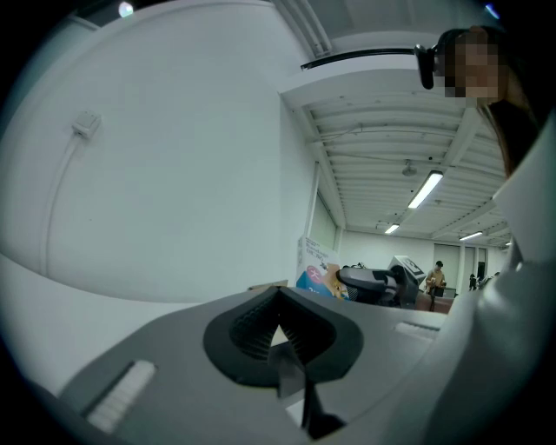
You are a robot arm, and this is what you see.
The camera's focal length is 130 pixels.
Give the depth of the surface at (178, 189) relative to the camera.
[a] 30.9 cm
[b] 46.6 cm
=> [b] 46.6 cm
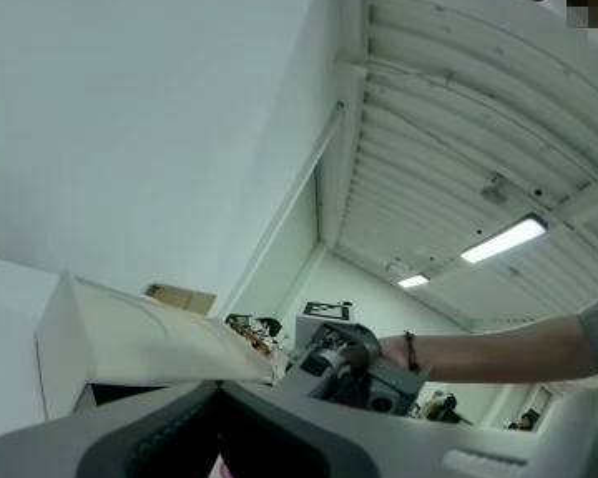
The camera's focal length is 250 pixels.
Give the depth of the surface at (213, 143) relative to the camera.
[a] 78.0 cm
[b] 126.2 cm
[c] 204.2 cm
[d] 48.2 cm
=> [a] 78.0 cm
